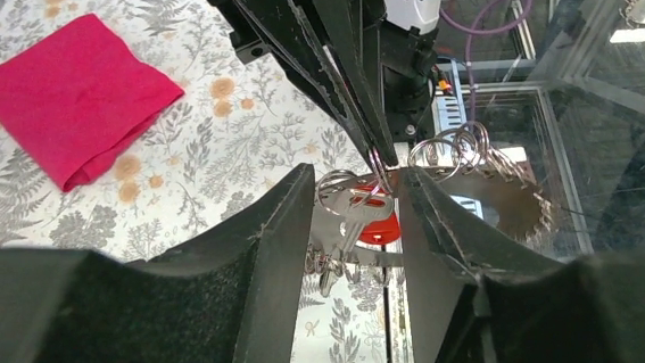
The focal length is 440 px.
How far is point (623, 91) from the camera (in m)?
0.674
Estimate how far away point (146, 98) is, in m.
0.685
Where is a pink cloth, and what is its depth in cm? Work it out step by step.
Location: (77, 98)
Opposite edges: (23, 147), (125, 45)
Apparent size = √((125 − 23)² + (147 − 45)²) = 144 px
Physical size ≈ 21.9 cm
Distance = focal length × physical size / apparent size = 440 × 21.9 / 144 = 66.9 cm
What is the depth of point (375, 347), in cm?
50.7
